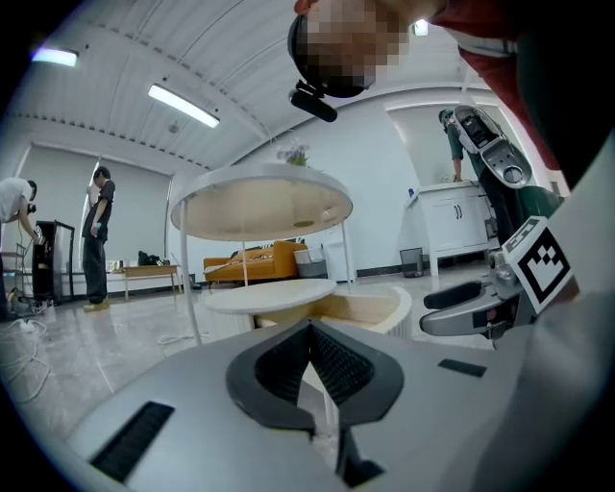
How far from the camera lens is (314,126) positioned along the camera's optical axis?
2.12 meters

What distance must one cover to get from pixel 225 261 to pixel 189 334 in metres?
2.22

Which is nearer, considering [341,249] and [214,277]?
[341,249]

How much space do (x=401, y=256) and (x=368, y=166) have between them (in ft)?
4.28

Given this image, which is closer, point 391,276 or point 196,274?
point 391,276

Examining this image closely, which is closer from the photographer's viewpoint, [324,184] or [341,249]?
[324,184]

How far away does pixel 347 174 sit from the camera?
1.90 m

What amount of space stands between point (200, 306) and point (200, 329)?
2.354 ft

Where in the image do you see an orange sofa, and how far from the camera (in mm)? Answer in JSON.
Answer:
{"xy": [255, 261], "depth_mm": 1674}

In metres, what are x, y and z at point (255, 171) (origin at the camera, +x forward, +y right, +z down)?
(0.217, -0.088, -0.127)

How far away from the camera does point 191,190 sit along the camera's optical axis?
219 mm

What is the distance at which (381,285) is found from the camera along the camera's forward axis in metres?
1.15

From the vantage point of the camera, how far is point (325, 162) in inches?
80.16

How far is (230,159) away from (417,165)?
3.67 meters

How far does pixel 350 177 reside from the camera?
1.88m

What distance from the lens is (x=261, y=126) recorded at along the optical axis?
220.1 cm

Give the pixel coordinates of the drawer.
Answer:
(370, 307)

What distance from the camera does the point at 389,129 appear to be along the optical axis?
164.3 cm

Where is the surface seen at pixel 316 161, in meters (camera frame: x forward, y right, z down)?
(2.094, 0.136, -1.365)

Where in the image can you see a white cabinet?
(456, 226)
